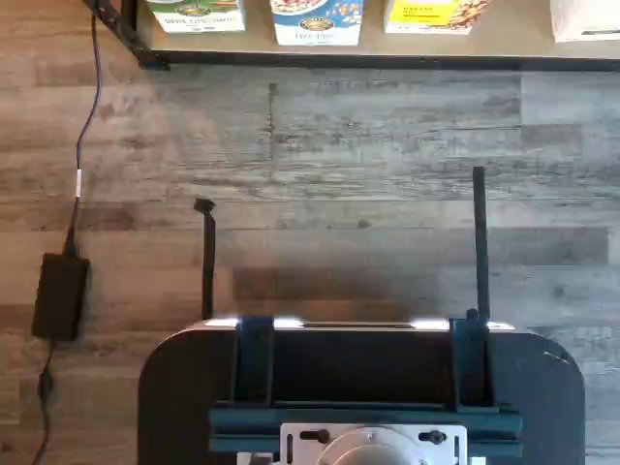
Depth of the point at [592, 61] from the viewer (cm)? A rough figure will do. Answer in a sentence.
The depth of the point at [592, 61] is 94 cm.
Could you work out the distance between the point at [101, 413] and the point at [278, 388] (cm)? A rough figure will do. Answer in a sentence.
In the real scene, the point at [101, 413] and the point at [278, 388] are separated by 49 cm, point to point.
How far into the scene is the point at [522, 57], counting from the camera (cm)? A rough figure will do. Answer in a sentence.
The point at [522, 57] appears at a camera distance of 92 cm.
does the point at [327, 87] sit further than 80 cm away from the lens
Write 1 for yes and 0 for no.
1
